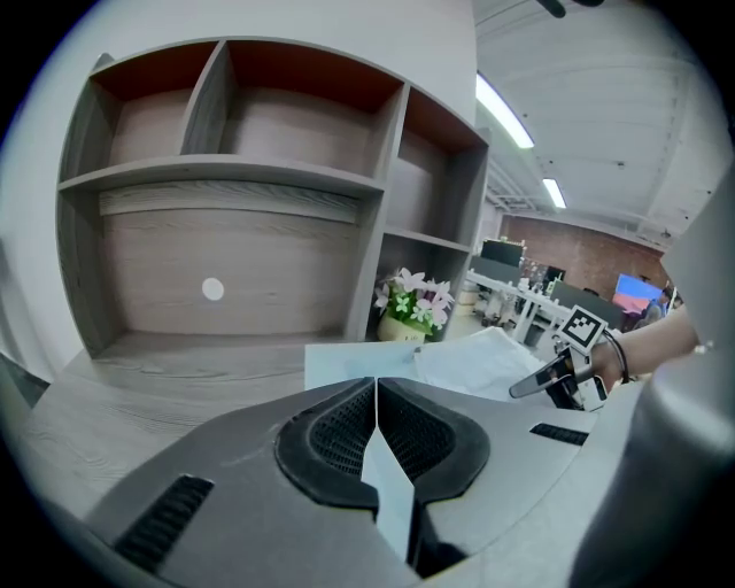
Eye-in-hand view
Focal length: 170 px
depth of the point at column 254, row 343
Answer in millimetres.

335 millimetres

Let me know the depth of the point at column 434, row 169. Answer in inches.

15.8 inches

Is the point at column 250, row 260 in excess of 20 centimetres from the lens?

Yep

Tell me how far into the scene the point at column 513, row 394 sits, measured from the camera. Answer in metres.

0.225 metres

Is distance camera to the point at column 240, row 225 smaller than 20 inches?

Yep

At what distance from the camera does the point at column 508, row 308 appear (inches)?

92.9 inches

